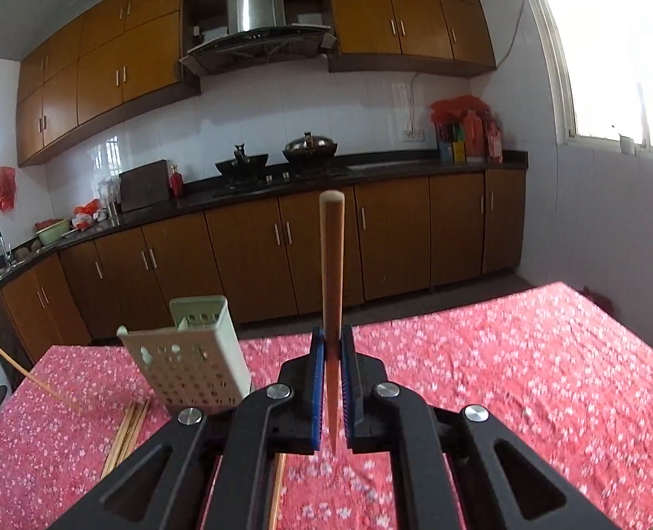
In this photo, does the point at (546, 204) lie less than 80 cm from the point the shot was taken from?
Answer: no
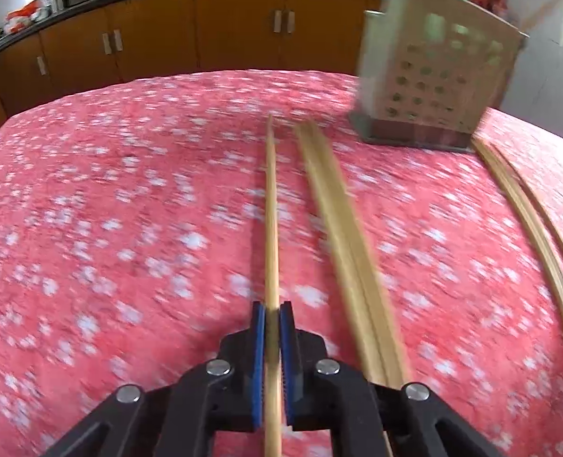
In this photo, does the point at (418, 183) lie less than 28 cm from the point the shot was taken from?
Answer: yes
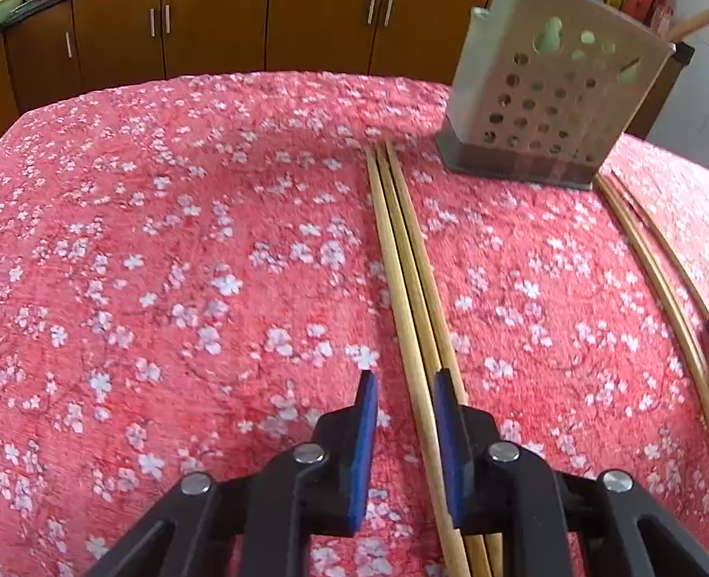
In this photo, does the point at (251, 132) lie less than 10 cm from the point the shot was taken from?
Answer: no
